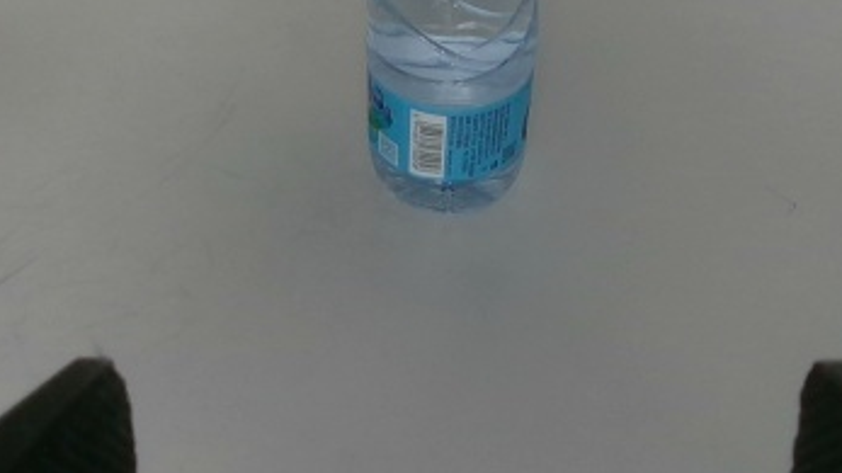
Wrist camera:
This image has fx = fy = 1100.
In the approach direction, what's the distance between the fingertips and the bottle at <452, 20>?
approx. 28.0 centimeters
